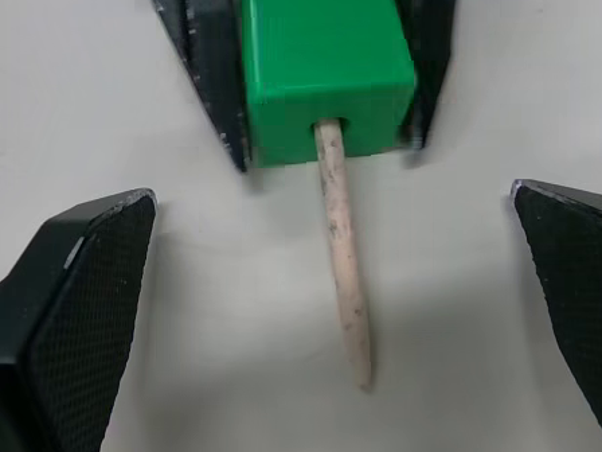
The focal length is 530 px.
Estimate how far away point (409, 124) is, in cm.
10.8
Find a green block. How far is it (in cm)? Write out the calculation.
Position in the image: (325, 46)
Opposite edges: (245, 66), (407, 50)
Size in pixels = √((407 - 245)² + (66 - 50)²) = 163 px
Real size ≈ 2.9 cm
Depth = focal length · real size / size in pixels = 530 · 2.9 / 163 = 9.4 cm
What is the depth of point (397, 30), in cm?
9.5
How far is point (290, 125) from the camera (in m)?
0.10
